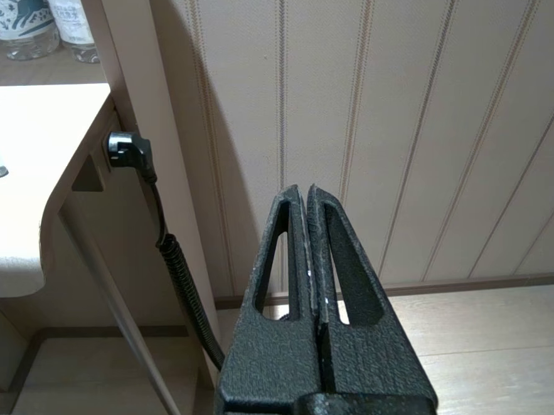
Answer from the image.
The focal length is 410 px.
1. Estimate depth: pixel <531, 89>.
83.3 cm.
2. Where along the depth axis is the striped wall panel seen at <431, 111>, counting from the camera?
85.4 cm.
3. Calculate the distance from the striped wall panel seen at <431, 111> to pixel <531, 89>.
20.0 cm.
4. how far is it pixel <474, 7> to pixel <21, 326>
156.4 cm.
